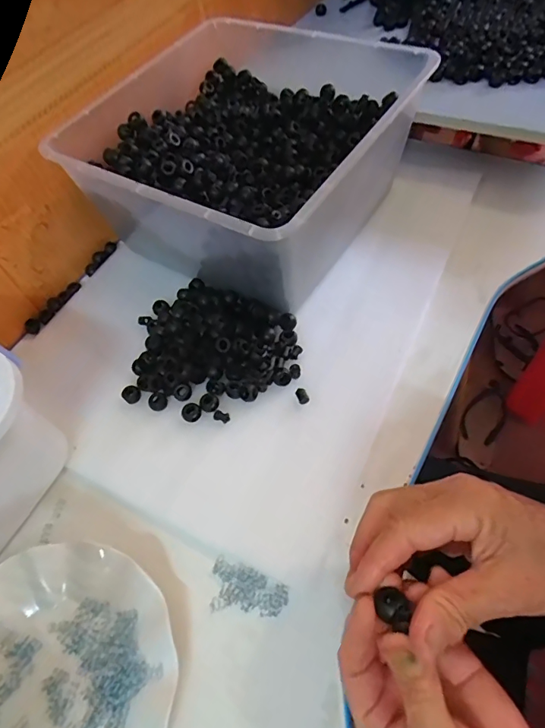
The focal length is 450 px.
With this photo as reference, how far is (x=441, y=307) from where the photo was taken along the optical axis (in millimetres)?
462

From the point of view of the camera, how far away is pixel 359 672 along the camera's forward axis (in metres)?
0.249

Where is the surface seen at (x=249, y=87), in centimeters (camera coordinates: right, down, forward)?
(-3.0, -35.4, 58.1)

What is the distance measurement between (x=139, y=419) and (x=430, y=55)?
0.460m

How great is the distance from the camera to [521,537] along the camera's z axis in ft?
0.752

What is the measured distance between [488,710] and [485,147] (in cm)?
59.8

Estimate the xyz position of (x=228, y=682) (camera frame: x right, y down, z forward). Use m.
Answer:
(-0.031, 0.225, 0.321)

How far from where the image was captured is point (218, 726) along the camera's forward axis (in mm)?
308

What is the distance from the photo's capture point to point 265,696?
1.031ft

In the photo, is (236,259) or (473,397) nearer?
(236,259)

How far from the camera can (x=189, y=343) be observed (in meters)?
0.438

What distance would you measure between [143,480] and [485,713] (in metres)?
0.292

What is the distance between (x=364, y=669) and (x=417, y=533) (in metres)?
0.082

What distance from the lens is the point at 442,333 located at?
1.475 feet

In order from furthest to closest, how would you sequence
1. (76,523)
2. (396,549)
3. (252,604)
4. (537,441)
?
1. (537,441)
2. (76,523)
3. (252,604)
4. (396,549)

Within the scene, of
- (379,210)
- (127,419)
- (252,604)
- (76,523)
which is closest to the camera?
(252,604)

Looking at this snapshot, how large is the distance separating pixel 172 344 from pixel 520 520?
1.056 ft

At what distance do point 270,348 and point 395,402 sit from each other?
0.128m

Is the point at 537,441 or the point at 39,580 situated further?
the point at 537,441

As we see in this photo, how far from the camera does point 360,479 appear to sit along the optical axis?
1.252ft

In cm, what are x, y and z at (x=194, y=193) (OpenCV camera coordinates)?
(-8.1, -17.7, 47.1)

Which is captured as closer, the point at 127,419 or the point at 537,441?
the point at 127,419

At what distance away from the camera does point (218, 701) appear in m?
0.316
